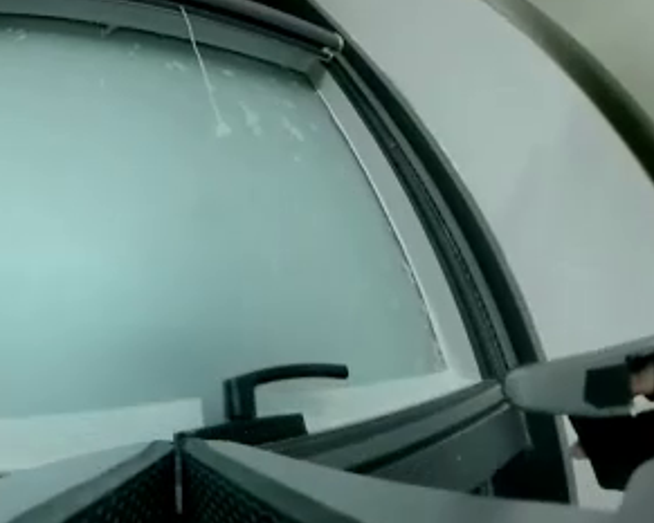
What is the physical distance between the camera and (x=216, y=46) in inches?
25.16

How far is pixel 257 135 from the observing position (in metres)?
0.538

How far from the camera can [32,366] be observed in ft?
0.619

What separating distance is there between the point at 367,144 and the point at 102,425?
0.650 m

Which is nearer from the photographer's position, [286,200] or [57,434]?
[57,434]

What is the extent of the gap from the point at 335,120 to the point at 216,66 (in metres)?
0.274

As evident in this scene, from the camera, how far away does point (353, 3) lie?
2.702ft

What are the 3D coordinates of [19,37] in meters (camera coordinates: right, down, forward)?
(-0.452, -0.399, 0.345)

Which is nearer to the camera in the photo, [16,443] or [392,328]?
[16,443]

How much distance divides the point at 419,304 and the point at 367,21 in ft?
2.245

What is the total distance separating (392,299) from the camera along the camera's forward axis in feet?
1.730

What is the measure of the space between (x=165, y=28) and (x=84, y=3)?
164mm

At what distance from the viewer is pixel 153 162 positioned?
1.234 ft

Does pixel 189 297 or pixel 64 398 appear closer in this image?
pixel 64 398

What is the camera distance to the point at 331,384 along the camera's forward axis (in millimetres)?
375

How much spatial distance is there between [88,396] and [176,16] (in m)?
0.680

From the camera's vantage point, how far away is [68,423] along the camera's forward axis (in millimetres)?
189

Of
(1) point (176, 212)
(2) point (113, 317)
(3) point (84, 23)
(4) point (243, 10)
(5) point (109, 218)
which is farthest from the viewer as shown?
(4) point (243, 10)

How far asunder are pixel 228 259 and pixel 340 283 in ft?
0.536

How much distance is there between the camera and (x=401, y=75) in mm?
736

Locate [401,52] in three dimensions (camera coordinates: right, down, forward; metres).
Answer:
(0.188, -0.446, 0.732)

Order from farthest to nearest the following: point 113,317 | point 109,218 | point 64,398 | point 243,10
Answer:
1. point 243,10
2. point 109,218
3. point 113,317
4. point 64,398

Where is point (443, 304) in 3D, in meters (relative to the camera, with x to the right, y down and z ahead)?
(0.182, 0.063, 0.558)
